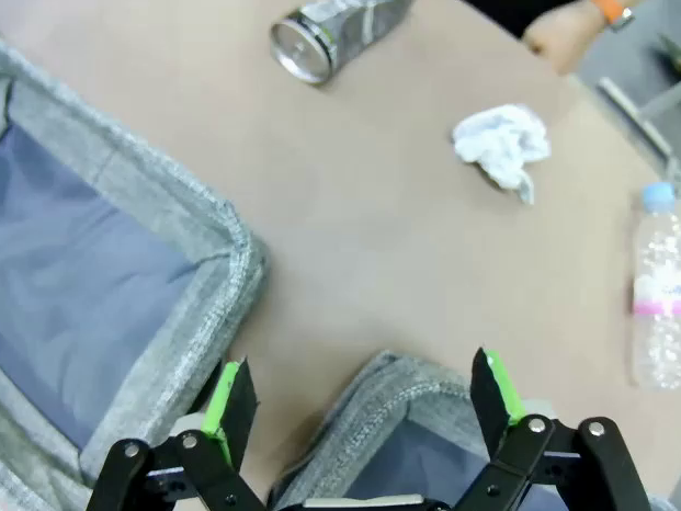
Pixel x=331, y=416 is at a depth of 231 millimeters.
A straight line from pixel x=330, y=80 to pixel x=281, y=202 would be 98 millimeters long.
The 3D distance between pixel x=52, y=245 and pixel x=331, y=416 comes to 220 millimeters.
As the crow flies, pixel x=280, y=77 to pixel x=118, y=13 is 165 millimeters.
